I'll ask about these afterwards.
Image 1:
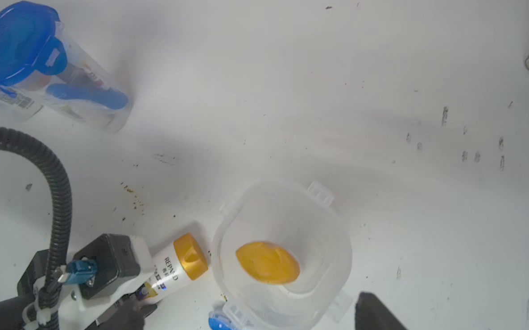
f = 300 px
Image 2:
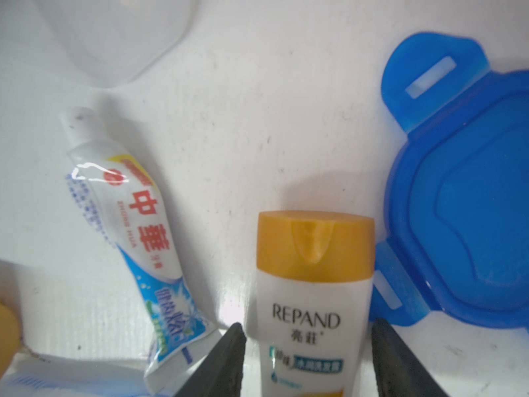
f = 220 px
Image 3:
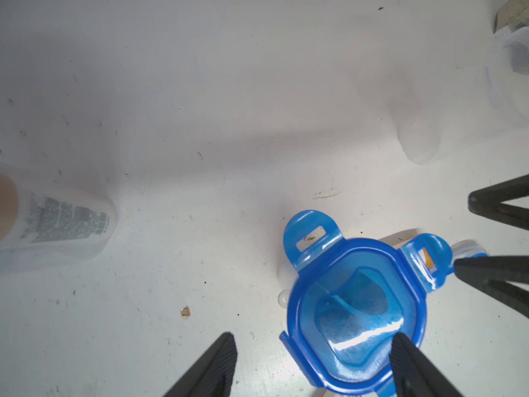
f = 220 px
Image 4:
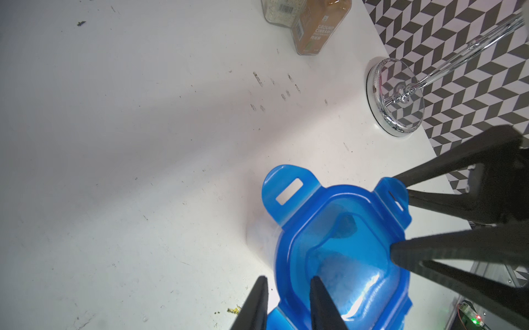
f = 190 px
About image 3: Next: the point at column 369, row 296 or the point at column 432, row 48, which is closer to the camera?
the point at column 369, row 296
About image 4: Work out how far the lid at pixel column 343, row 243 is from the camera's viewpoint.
0.114 m
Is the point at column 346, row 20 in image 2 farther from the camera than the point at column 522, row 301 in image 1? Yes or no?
no
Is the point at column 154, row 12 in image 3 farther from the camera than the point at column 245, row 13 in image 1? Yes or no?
no
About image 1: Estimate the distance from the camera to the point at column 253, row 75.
0.374 m
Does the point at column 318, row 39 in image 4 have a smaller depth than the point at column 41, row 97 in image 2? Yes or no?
no
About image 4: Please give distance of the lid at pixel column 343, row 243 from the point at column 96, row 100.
0.259 m
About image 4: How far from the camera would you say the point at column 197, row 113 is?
0.224 m
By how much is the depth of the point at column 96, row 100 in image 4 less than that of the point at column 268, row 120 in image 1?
0.168 m
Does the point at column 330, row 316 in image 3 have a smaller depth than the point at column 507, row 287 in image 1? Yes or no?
yes
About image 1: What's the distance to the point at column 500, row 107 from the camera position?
0.327 m
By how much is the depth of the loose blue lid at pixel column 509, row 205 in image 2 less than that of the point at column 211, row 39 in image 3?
0.232 m
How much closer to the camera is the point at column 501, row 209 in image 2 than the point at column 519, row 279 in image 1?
0.218 m
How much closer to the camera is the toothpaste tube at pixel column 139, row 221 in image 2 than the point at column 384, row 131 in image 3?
0.202 m
